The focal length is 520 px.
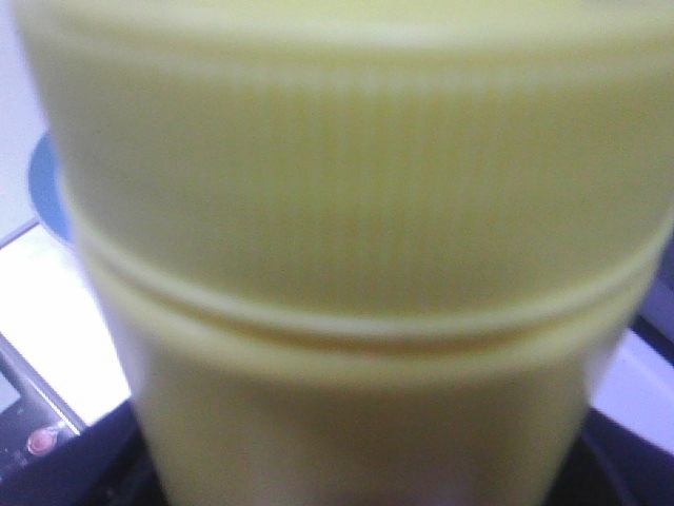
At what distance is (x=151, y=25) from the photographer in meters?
0.062

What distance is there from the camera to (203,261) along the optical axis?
0.064m

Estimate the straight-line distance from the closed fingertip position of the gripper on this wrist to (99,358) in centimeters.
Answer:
17.9

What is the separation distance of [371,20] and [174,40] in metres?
0.023

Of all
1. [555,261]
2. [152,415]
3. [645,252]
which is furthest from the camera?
[645,252]

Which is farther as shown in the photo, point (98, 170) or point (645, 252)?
point (645, 252)

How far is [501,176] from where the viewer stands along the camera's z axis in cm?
6.2

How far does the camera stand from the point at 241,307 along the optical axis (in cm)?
6.1

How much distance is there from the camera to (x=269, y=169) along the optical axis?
0.057 meters

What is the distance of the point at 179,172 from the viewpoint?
6.3 centimetres

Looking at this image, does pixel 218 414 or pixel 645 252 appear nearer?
pixel 218 414

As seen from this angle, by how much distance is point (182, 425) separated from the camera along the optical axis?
0.176 feet

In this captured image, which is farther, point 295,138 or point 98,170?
point 98,170

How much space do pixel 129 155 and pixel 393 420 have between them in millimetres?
48

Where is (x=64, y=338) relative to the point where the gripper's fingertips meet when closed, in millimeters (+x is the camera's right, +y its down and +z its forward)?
(-132, 15, 134)

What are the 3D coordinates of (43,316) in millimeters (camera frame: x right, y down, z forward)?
(-140, 37, 252)

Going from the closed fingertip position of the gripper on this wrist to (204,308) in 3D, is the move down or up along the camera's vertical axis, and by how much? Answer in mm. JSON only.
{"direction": "up", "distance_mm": 24}

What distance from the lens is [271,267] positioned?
6.0 cm

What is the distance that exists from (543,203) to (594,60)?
2.1cm

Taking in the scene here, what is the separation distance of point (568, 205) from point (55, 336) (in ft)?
0.813

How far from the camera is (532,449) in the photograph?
0.233 feet

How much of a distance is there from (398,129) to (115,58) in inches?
1.52

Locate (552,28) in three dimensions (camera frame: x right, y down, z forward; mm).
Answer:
(28, -27, 68)

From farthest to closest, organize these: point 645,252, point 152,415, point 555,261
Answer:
point 645,252, point 555,261, point 152,415

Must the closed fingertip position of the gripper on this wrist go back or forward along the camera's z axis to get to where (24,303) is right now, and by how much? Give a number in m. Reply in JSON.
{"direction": "forward", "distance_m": 0.136}

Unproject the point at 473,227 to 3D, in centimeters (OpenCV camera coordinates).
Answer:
(1.7, -0.2, 6.2)
